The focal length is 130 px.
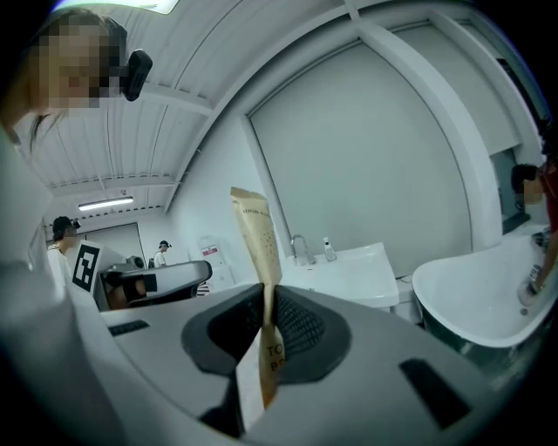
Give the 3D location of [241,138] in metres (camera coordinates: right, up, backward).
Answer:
(-0.378, 0.878, -1.224)

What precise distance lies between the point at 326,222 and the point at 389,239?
49.6 cm

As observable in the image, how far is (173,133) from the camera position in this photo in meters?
1.351

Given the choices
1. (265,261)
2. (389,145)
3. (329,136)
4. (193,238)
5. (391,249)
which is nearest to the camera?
(265,261)

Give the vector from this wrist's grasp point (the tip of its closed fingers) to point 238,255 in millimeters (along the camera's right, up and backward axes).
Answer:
(-469, -361, -1455)

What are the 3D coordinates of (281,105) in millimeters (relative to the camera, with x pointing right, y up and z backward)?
(42, 1170, -1066)

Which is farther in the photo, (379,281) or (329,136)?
(329,136)

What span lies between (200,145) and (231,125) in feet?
2.657

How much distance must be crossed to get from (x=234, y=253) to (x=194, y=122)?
6.106 feet

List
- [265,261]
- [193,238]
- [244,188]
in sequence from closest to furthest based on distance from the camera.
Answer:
[265,261] < [244,188] < [193,238]

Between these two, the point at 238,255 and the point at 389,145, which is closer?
the point at 389,145

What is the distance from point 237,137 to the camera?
49.24 inches

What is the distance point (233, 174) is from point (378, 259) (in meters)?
1.493

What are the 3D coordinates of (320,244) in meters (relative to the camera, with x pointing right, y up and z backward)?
(0.376, -0.192, -1.099)

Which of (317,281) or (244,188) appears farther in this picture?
(244,188)

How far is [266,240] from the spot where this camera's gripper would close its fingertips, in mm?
37

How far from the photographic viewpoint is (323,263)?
2.835 feet

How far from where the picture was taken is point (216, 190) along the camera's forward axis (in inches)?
63.50

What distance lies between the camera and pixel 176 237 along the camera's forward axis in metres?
3.304

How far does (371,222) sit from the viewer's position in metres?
0.834

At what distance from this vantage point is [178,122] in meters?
1.221

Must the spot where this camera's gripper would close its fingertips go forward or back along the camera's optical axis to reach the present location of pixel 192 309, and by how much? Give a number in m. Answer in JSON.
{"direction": "back", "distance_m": 0.047}

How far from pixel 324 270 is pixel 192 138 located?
2.389m

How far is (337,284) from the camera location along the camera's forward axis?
0.565 metres

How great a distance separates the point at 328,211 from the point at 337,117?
2.521 feet

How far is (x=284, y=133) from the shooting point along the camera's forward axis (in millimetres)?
1111

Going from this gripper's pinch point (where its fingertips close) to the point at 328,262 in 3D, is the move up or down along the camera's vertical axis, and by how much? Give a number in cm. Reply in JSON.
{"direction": "down", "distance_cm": 22.5}
